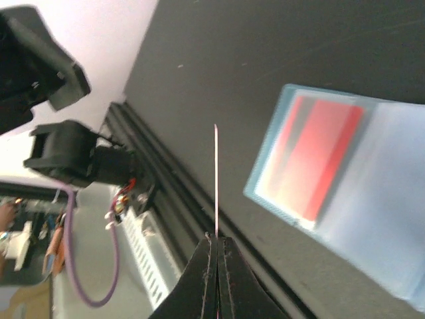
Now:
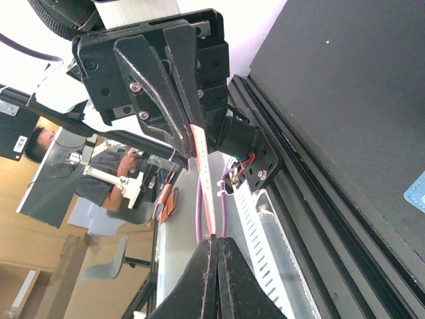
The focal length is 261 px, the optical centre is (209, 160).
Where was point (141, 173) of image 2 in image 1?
[29, 222]
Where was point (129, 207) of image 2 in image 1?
[17, 269]
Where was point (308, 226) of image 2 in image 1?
[186, 237]
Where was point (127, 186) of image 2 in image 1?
[10, 243]
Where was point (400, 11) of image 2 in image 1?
[225, 38]
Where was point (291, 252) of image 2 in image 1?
[175, 268]
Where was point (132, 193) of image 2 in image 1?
[18, 250]
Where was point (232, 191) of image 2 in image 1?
[120, 221]
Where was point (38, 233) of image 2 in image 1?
out of view
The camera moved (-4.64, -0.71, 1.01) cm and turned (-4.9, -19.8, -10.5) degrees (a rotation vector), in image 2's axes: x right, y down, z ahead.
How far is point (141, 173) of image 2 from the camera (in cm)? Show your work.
Same point in image 1: (29, 222)
Lens distortion: small
With the camera's turn undone = (29, 222) rotated by (4.9, 19.8, 10.5) degrees = (136, 170)
Shift in x = 136 - 141 = -5 px, too small to triangulate
Depth ≈ 146.1 cm
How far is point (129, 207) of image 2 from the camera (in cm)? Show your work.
Same point in image 1: (17, 269)
Lens distortion: small
With the camera's turn undone = (17, 269) rotated by (4.9, 19.8, 10.5) degrees = (123, 206)
Shift in x = 123 - 129 = -6 px, too small to triangulate
Depth ≈ 142.8 cm
